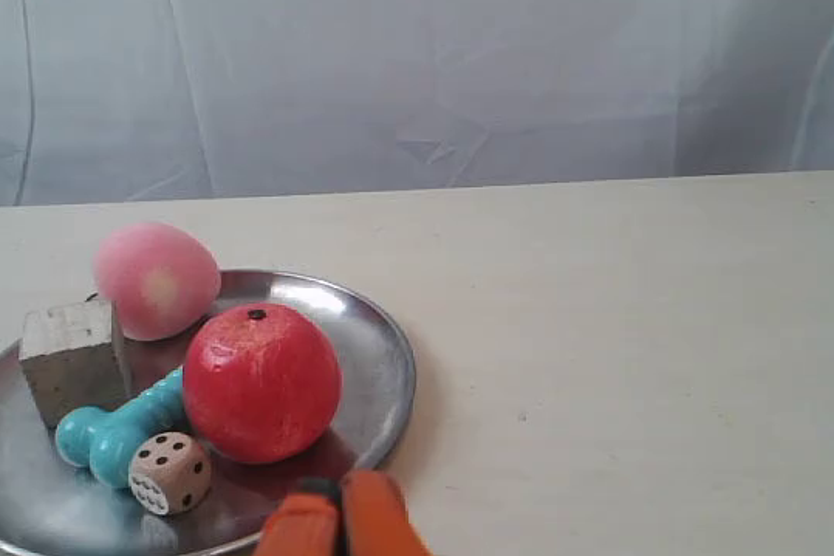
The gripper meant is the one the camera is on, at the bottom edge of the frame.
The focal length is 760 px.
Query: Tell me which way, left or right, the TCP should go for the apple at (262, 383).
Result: Left
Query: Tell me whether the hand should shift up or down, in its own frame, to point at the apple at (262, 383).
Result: Down
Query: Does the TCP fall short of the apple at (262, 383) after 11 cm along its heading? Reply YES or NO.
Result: YES
